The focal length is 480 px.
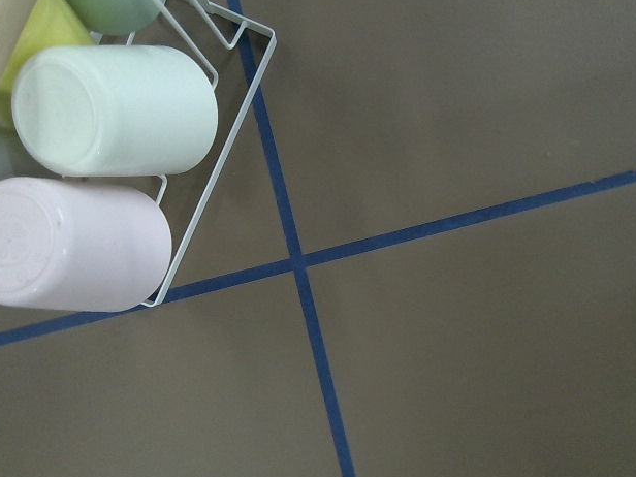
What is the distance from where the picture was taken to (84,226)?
0.220m

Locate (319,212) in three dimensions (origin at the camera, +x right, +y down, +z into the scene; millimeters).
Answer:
(1, -20, 371)

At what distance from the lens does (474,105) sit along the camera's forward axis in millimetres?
372

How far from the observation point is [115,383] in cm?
36.8

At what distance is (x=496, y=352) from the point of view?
1.195 ft

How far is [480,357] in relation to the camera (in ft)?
1.195

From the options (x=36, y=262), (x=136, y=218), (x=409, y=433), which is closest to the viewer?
(x=36, y=262)

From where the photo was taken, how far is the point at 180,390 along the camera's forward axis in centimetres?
36.7

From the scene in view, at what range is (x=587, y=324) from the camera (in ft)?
1.193

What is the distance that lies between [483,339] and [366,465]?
130 mm

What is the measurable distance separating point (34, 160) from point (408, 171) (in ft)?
0.817

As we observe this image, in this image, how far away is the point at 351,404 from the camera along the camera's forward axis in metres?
0.365

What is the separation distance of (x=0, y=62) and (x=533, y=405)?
15.44 inches

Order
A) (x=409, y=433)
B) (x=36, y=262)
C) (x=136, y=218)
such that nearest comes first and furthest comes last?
(x=36, y=262)
(x=136, y=218)
(x=409, y=433)

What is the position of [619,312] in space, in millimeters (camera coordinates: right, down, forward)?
(230, 56, 364)

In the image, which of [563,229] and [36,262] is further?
[563,229]

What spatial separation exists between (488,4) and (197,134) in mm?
259

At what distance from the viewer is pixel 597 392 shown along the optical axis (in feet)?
1.187

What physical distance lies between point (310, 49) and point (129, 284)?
23.1 centimetres

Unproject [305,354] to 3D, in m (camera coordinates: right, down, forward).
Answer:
(-0.010, 0.089, 0.367)

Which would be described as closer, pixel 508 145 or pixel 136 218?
pixel 136 218

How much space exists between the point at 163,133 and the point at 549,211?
28.6 cm

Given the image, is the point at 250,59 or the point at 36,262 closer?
the point at 36,262
